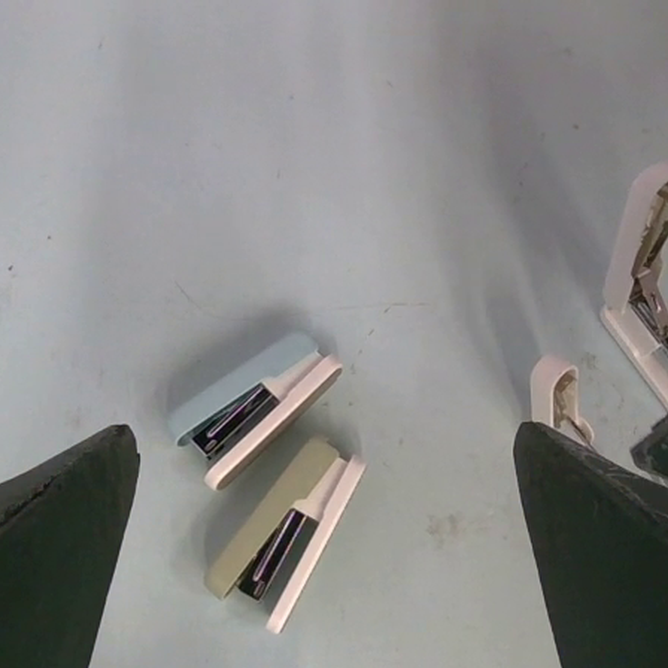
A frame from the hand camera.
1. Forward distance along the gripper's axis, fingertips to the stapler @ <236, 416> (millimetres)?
128
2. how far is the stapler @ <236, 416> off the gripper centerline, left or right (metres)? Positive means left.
+0.054
